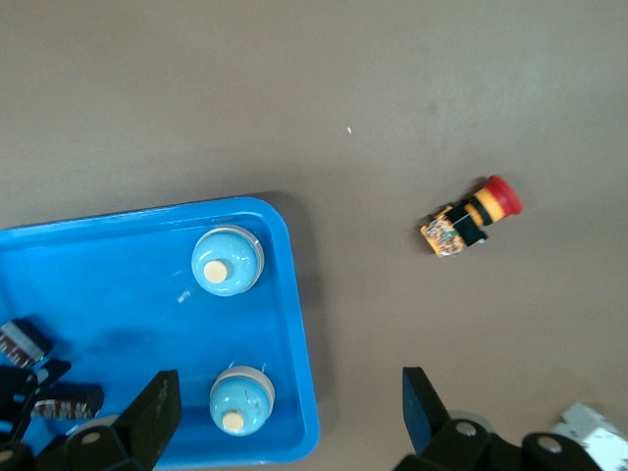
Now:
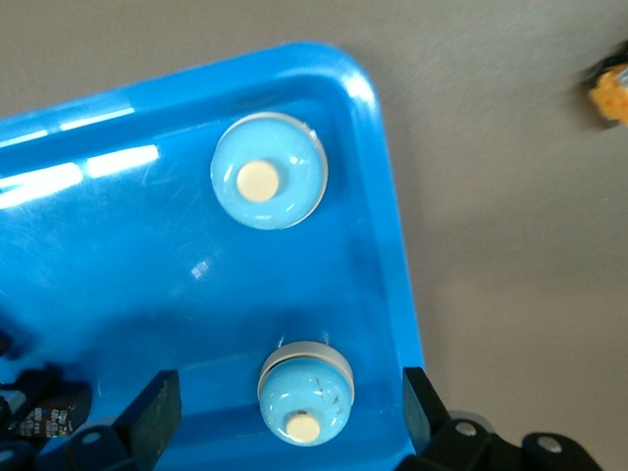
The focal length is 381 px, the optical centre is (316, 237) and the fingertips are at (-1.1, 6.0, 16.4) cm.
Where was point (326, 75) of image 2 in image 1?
[259, 216]
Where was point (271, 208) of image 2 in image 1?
[224, 285]
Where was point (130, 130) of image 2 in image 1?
[143, 228]
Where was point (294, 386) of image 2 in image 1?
[231, 394]
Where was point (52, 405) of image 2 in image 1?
[75, 398]
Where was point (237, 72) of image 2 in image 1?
[211, 209]
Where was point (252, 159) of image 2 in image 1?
[213, 258]
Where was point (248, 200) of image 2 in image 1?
[210, 281]
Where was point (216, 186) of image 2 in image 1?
[193, 268]
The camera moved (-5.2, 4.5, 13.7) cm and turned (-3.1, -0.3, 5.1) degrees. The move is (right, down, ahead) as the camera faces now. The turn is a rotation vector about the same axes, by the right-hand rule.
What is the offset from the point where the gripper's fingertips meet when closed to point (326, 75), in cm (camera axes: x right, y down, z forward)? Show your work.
In image 1: (259, 216)
Lens distortion: small
Corrected for the turn = (259, 216) rotated by (3.1, 0.3, -5.1) degrees = (258, 200)
Disparity in y = 200 - 75 = 125 px
Pixels from centre = 200 - 237 = -37 px
Depth = (focal length * move down - pixels from centre * move ahead) / disparity = (381 * 4.5 - (-37) * 13.7) / 125 = (1714.5 - (-506.9)) / 125 = 2221.4 / 125 = 17.8 cm
Right of the camera = (x - centre x) * depth / focal length = (326 - 316) * 17.8 / 381 = 0.5 cm
Down from the camera = (y - centre y) * depth / focal length = (75 - 237) * 17.8 / 381 = -7.6 cm
Offset = (right, down, depth) - fingertips = (0.5, -7.6, 17.8) - (-1.1, 6.0, 16.4) = (1.6, -13.6, 1.4) cm
Would the fingertips close on that exact spot? no
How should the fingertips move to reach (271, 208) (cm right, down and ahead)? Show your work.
In image 1: (224, 285)
Lens distortion: small
Corrected for the turn = (224, 285) rotated by (3.1, 0.3, -5.1) degrees = (230, 272)
Disparity in y = 272 - 208 = 64 px
Pixels from centre = 272 - 237 = 35 px
Depth = (focal length * move down - pixels from centre * move ahead) / disparity = (381 * 4.5 - 35 * 13.7) / 64 = (1714.5 - 479.5) / 64 = 1235 / 64 = 19.3 cm
Right of the camera = (x - centre x) * depth / focal length = (271 - 316) * 19.3 / 381 = -2.3 cm
Down from the camera = (y - centre y) * depth / focal length = (208 - 237) * 19.3 / 381 = -1.5 cm
Offset = (right, down, depth) - fingertips = (-2.3, -1.5, 19.3) - (-1.1, 6.0, 16.4) = (-1.2, -7.5, 2.9) cm
Would the fingertips close on that exact spot? no
